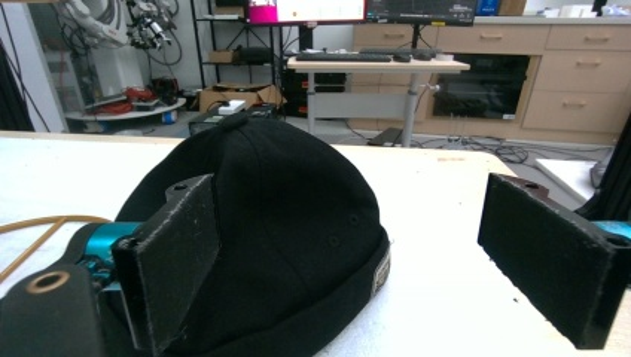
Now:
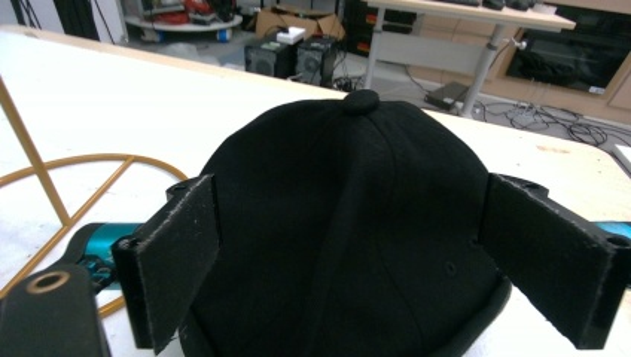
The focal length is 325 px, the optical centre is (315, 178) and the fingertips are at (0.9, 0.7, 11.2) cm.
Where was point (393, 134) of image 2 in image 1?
[256, 137]
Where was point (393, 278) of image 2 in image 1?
[281, 251]
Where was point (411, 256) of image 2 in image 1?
[297, 234]
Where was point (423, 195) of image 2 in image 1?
[291, 181]
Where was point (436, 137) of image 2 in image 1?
[295, 138]
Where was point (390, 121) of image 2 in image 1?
[255, 130]
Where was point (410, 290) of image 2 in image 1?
[296, 259]
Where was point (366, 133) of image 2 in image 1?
[235, 138]
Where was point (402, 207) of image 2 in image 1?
[276, 192]
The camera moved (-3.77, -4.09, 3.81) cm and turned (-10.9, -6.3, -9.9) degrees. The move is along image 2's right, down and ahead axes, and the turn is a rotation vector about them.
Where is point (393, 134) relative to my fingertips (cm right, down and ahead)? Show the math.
In image 1: (256, 137)
Lens distortion: small
With the camera's turn undone = (256, 137) rotated by (10.9, 6.3, 9.9) degrees = (304, 66)
Parallax in x = 304 - 393 = -89 px
Pixels from centre = 304 - 315 = -11 px
Depth = (focal length * move right - pixels from centre * move ahead) / parallax = (325 * (-3.77) - (-11) * 3.81) / (-89) = (-1225.25 - (-41.91)) / (-89) = -1183.34 / (-89) = 13.3 cm
Right of the camera = (x - centre x) * depth / focal length = (393 - 315) * 13.3 / 325 = 3.2 cm
Down from the camera = (y - centre y) * depth / focal length = (134 - 178) * 13.3 / 325 = -1.8 cm
Offset = (right, down, depth) - fingertips = (3.2, -1.8, 13.3) - (0.9, 0.7, 11.2) = (2.3, -2.5, 2.1) cm
Would closing now pinch that exact spot? no
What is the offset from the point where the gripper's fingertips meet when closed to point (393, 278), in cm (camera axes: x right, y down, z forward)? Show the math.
In image 1: (281, 251)
Lens distortion: small
With the camera's turn undone = (281, 251) rotated by (10.9, 6.3, 9.9) degrees = (311, 184)
Parallax in y = 184 - 278 = -94 px
Pixels from centre = 184 - 178 = 6 px
Depth = (focal length * move down - pixels from centre * move ahead) / parallax = (325 * (-4.09) - 6 * 3.81) / (-94) = (-1329.25 - 22.86) / (-94) = -1352.11 / (-94) = 14.4 cm
Right of the camera = (x - centre x) * depth / focal length = (393 - 315) * 14.4 / 325 = 3.5 cm
Down from the camera = (y - centre y) * depth / focal length = (278 - 178) * 14.4 / 325 = 4.4 cm
Offset = (right, down, depth) - fingertips = (3.5, 4.4, 14.4) - (0.9, 0.7, 11.2) = (2.6, 3.7, 3.2) cm
Would closing now pinch that exact spot? no
